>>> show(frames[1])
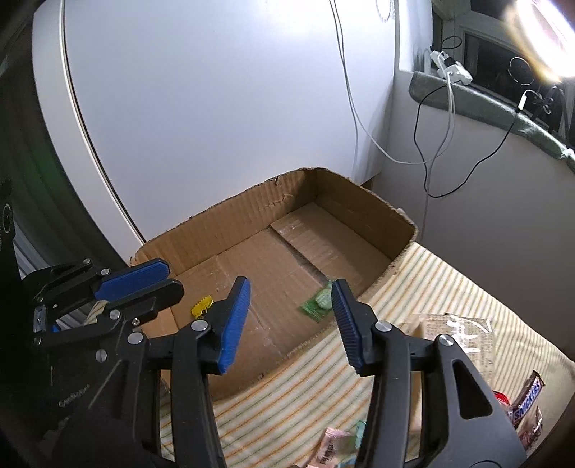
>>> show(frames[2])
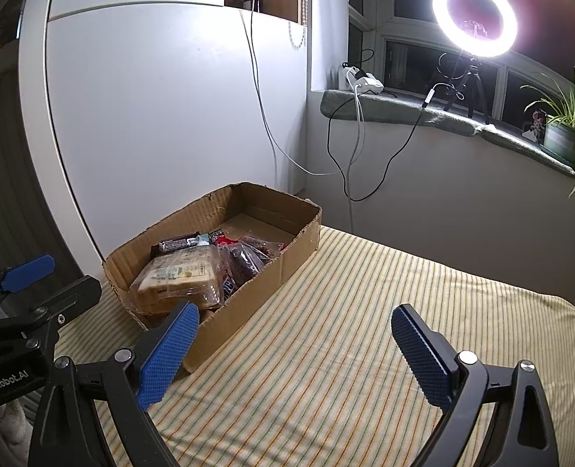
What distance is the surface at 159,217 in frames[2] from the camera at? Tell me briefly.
Roughly 37.9 centimeters.
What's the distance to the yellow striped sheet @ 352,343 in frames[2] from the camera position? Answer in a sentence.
The depth is 23.6 centimeters.
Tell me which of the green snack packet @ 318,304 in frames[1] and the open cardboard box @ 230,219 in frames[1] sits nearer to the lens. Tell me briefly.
The green snack packet, it seems.
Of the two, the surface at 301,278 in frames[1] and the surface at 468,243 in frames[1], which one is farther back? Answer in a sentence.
The surface at 468,243 in frames[1] is further away.
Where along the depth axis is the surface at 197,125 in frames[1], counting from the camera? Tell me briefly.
Close to 23.4 centimeters.
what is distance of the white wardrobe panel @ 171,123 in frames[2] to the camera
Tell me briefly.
Roughly 33.4 centimeters from the viewpoint.
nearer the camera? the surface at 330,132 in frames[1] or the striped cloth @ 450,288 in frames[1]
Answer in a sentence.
The striped cloth @ 450,288 in frames[1] is nearer.
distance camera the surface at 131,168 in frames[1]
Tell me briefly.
20.5 centimeters.
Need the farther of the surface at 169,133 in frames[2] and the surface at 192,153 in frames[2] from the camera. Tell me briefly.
Probably the surface at 192,153 in frames[2].
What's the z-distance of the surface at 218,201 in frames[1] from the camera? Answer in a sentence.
Its depth is about 31.8 centimeters.
